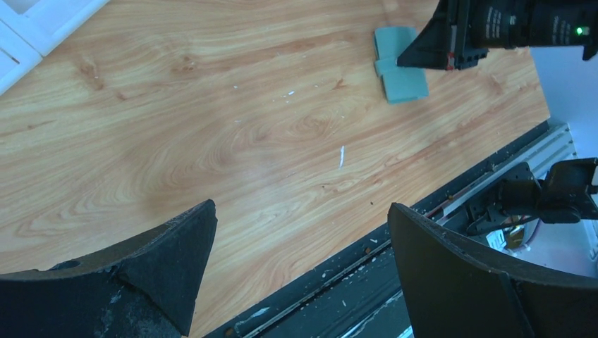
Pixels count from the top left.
From this vantage point, how far off is the spot at pixel (373,153)?
1) 24.1 centimetres
2) 43.1 centimetres
3) 13.5 centimetres
4) 7.6 centimetres
Answer:
2)
how far away is the spot at pixel (251,192) from the camera in this shot
1) 34.9 centimetres
2) 71.0 centimetres
3) 8.4 centimetres
4) 17.1 centimetres
Answer:
1)
Tell me the distance from the viewpoint to the spot at pixel (21,166).
1) 45.7 centimetres
2) 80.6 centimetres
3) 141.9 centimetres
4) 26.0 centimetres
Answer:
4)
Check whether the distance from the camera to the spot at pixel (103,123) exceeds 20 centimetres.
1) No
2) Yes
Answer:
2)
distance from camera to the spot at pixel (66,228)?
1) 27.0 centimetres
2) 59.1 centimetres
3) 40.0 centimetres
Answer:
1)
Estimate the distance between the camera and the spot at pixel (428,205).
1) 48.3 centimetres
2) 31.1 centimetres
3) 20.1 centimetres
Answer:
1)
Measure how far the spot at pixel (251,192) and the spot at pixel (21,166) are from each other.
1) 74.2 centimetres
2) 141.0 centimetres
3) 20.6 centimetres
4) 39.1 centimetres
Answer:
3)
